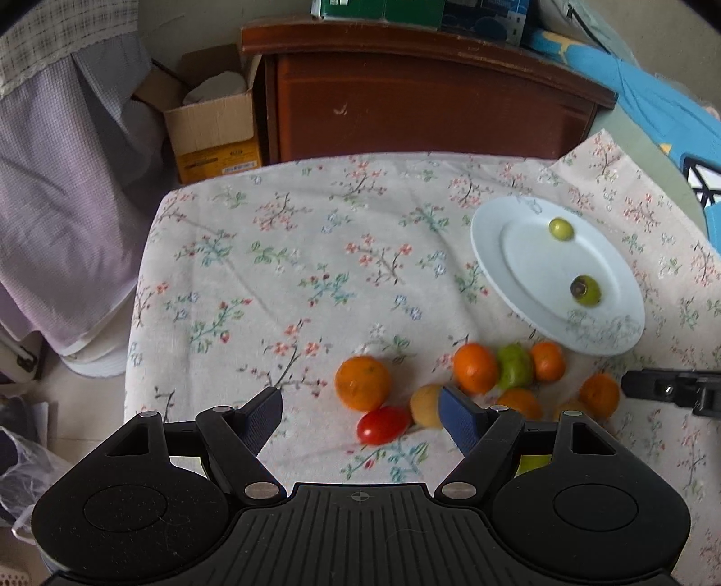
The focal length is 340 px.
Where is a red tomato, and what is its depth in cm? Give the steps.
Location: (383, 425)
Edge pixels: (356, 436), (411, 414)
Apparent size = sqrt((411 - 356)^2 + (436 - 414)^2) = 59 px
Actual size: about 3.3 cm
Distance from the camera = focal length * actual size / apparent size = 340 * 3.3 / 59 = 19.0 cm
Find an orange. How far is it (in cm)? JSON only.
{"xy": [363, 383], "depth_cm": 18.0}
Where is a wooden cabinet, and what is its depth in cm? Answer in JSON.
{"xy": [428, 104], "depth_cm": 31.1}
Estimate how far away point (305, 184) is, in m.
0.323
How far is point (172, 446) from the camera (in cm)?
8.2
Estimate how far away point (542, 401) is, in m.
0.203
